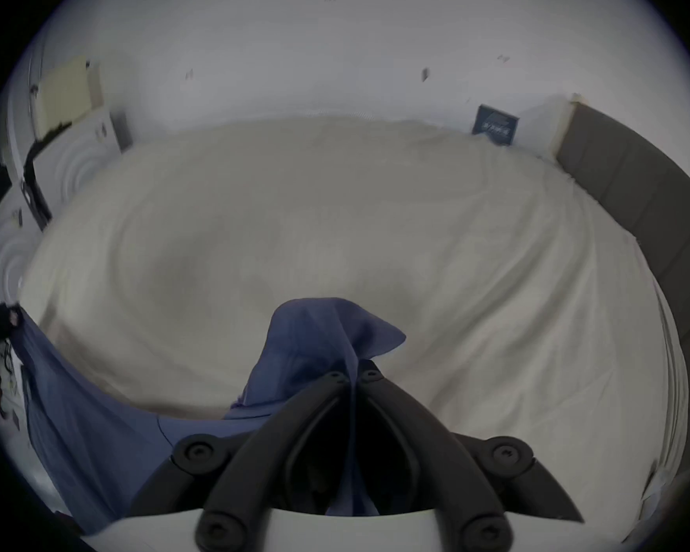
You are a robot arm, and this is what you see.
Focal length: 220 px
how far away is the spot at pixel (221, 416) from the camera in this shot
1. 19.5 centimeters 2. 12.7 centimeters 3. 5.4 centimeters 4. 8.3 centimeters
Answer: 2
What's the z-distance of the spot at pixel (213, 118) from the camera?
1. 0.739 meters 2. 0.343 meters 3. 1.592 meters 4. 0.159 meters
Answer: 1
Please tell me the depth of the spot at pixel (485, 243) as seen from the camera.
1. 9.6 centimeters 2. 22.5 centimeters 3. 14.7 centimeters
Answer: 2
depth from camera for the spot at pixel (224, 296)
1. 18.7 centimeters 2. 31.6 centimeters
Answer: 1
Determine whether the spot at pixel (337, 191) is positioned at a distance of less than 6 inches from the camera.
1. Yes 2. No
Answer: 2
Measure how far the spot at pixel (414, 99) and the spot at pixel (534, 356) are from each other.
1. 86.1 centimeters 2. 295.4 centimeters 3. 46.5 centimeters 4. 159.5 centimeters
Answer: 1
